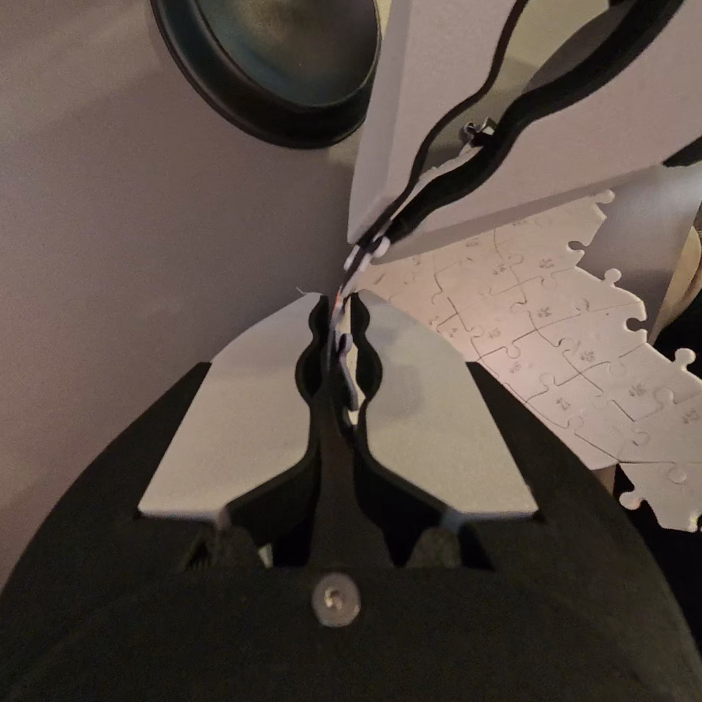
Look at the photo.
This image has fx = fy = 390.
Does the camera see the grey table located at (x=23, y=213) at a greater distance than the surface at (x=502, y=7)? Format: JSON
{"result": true}

What's the camera's distance to the round black dish located at (x=261, y=11), in millimetres? No need to be exact. Format: JSON
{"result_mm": 124}

distance camera the surface at (x=453, y=560)
Answer in millimetres. No need to be exact. Format: JSON
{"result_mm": 59}

Tell me how far into the scene the surface at (x=324, y=244) sits, measured from the camera. Answer in millimetres. No need to be exact. Format: JSON
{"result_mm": 160}

From where this photo was taken, how far away is the surface at (x=399, y=212), in millimetres? No need to be exact. Format: JSON
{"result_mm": 96}

Checking: how far is the surface at (x=631, y=154) from my camera right now, in millimetres? No need to be exact. Format: JSON
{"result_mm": 70}

